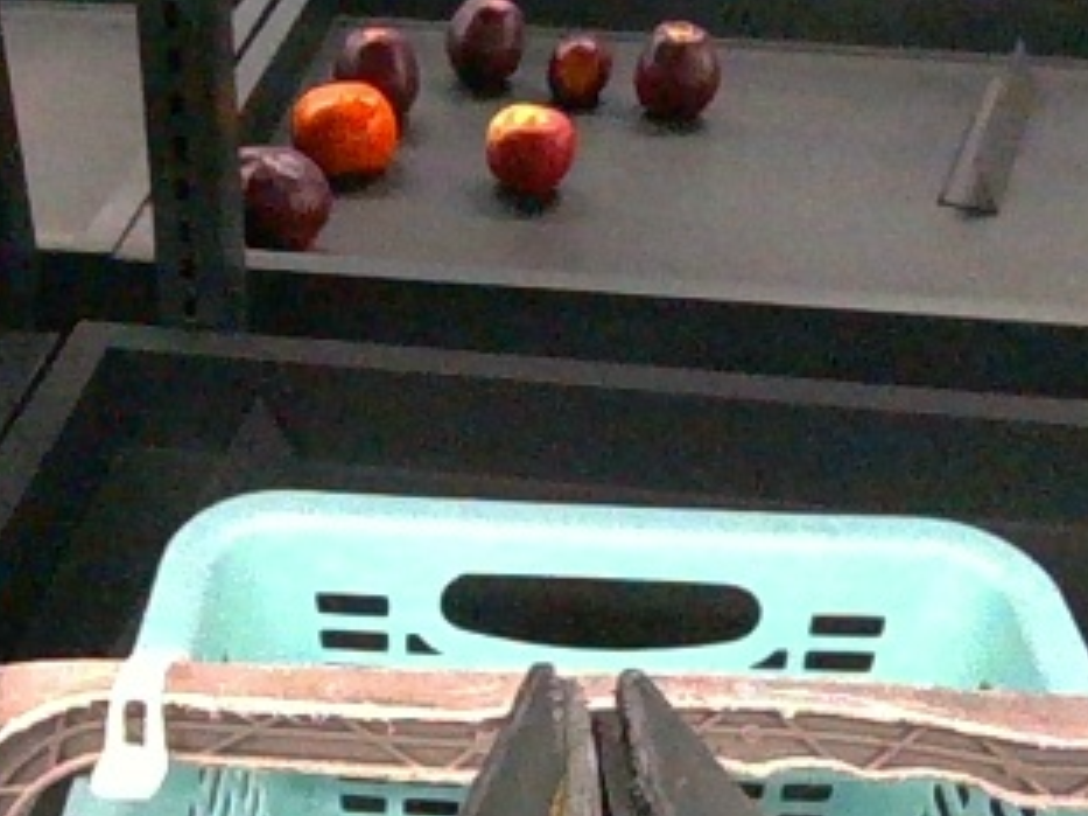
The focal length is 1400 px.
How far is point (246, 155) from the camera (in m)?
1.008
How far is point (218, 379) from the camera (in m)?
0.788
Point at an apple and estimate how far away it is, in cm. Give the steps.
Pixel: (533, 134)
Edges: (531, 106), (531, 197)
Size in pixels = 197 - 106 = 91 px
True size ~ 7.5 cm
Distance from the camera = focal length * true size / size in pixels = 1400 * 7.5 / 91 = 115.4 cm
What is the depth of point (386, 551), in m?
0.460
